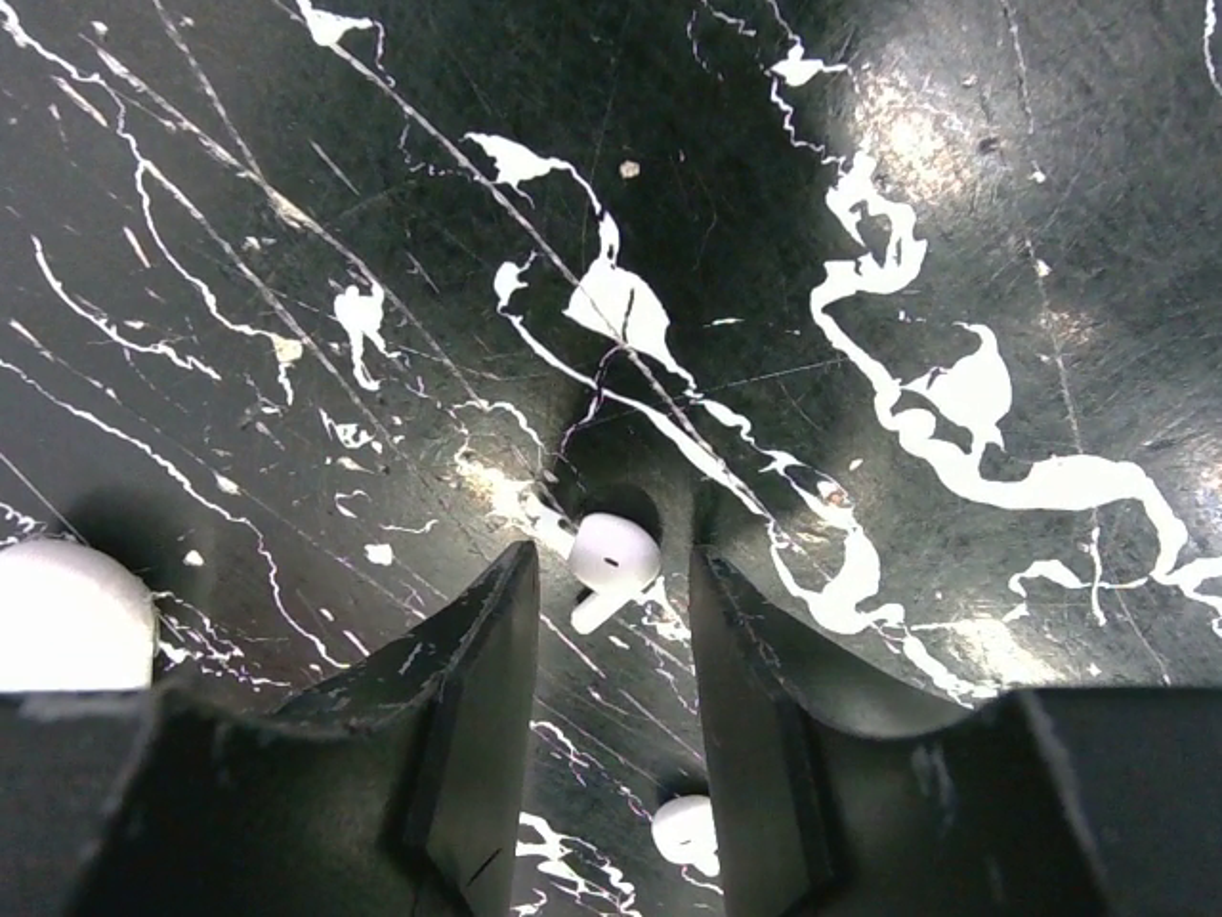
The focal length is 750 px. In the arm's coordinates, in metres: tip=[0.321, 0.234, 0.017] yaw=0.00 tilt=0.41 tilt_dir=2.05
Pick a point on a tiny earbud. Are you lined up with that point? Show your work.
Tiny earbud: at (615, 554)
Spot straight below the gripper: (610, 560)
Offset right in the image ~ 0.001 m
Offset up in the image ~ 0.001 m
Image right, in the arm's axes = (cos(yaw), sin(yaw)) = (cos(0.00), sin(0.00)) = (1.000, 0.000)
Image up, in the arm's axes = (-sin(yaw), cos(yaw)) = (0.000, 1.000)
Move = offset right * image right + offset up * image up = 0.001 * (1.000, 0.000) + 0.001 * (0.000, 1.000) = (0.001, 0.001) m
Goal = tip + move = (0.321, 0.234) + (0.001, 0.001) = (0.322, 0.235) m
Length of the move = sqrt(0.001**2 + 0.001**2) = 0.001 m
Lined up (within 0.02 m)? 0.001 < 0.02, so yes
